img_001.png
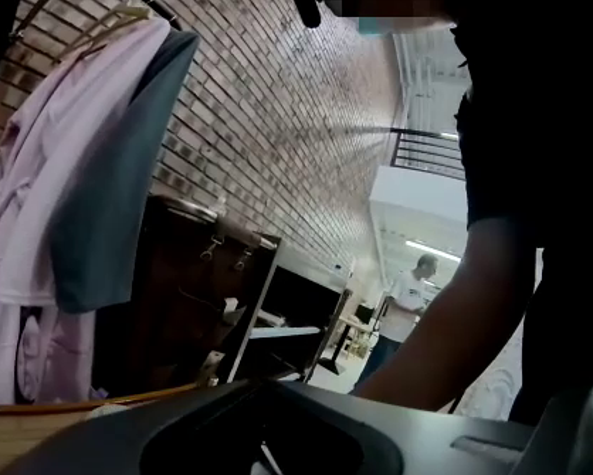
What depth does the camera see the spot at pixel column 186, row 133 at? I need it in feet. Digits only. 2.5
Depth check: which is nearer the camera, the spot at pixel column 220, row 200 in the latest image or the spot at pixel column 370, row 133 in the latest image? spot at pixel column 220, row 200 in the latest image
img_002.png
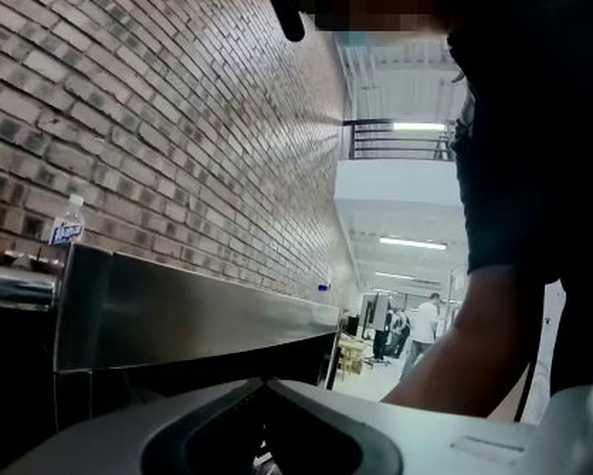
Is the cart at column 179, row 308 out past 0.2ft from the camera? yes
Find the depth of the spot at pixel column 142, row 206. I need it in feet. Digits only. 1.8
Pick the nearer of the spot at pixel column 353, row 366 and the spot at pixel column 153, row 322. spot at pixel column 153, row 322
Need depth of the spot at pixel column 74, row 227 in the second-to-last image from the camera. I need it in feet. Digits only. 0.6
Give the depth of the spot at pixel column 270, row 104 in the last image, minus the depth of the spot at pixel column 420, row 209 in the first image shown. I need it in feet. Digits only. -5.5
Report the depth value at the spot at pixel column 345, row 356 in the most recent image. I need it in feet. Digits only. 11.3
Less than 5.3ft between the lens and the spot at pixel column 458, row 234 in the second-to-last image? no
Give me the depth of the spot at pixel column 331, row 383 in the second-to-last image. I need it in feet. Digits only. 8.2
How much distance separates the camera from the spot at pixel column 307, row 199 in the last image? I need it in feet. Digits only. 6.4
